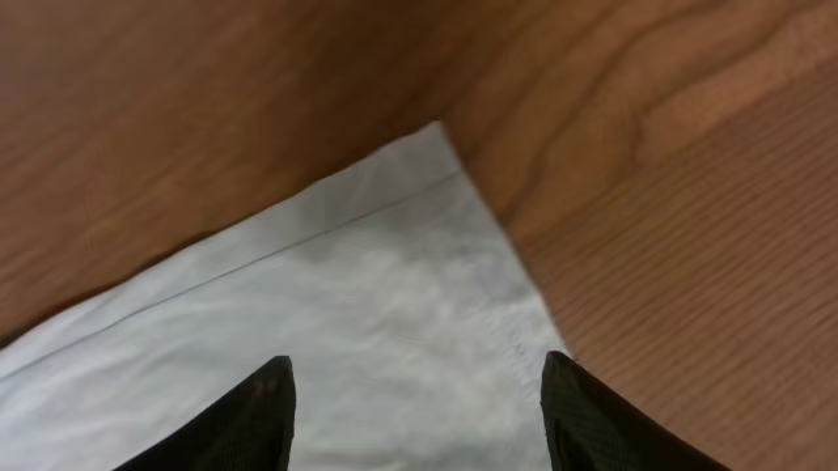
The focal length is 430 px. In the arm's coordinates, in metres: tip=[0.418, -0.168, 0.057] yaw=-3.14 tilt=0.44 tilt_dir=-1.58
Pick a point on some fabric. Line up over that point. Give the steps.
Fabric: pixel (364, 281)
Where the gripper would land: (414, 329)
Offset right in the picture ≈ -0.018 m
Offset up in the picture ≈ 0.017 m
Picture right, in the arm's axes = (cos(yaw), sin(yaw)) = (cos(-3.14), sin(-3.14)) = (-1.000, -0.002)
Picture up, in the arm's axes = (-sin(yaw), cos(yaw)) = (0.002, -1.000)
Move = offset right × picture right + offset up × picture up = -0.018 × (-1.000, -0.002) + 0.017 × (0.002, -1.000) = (0.018, -0.017) m
New position = tip + move = (0.418, -0.168) + (0.018, -0.017) = (0.436, -0.185) m
Length of the move = √(0.018² + (-0.017)²) = 0.025 m
Lined up to begin with (within 0.02 m)? 0.025 ≥ 0.02, so no
